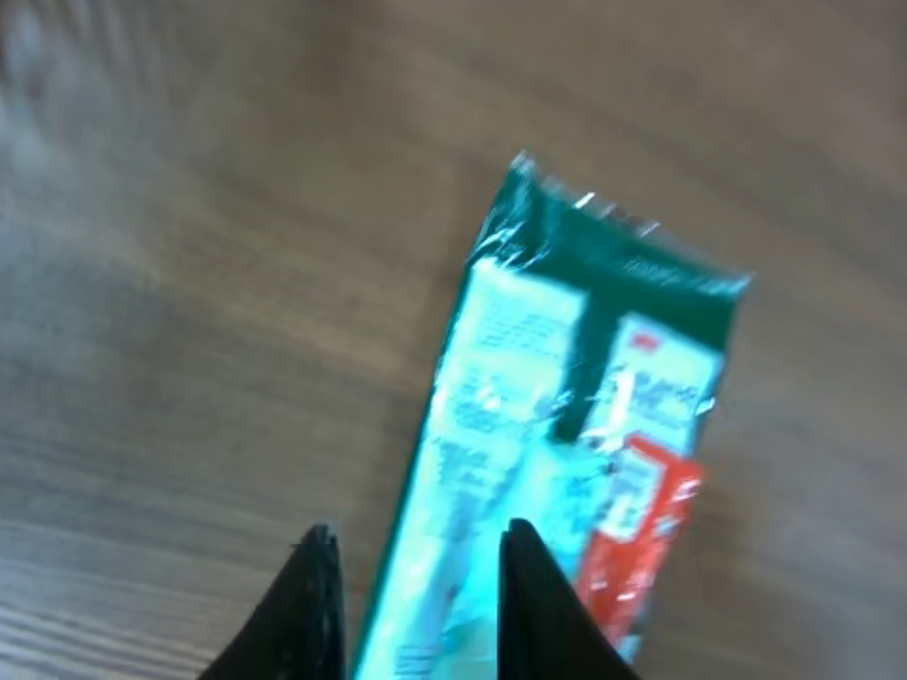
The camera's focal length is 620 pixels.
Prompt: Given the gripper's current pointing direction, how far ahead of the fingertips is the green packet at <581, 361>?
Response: about 16.3 cm

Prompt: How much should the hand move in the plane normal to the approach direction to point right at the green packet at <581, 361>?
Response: 6.2 cm to the right and 5.2 cm down

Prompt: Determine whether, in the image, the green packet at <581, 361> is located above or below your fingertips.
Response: above

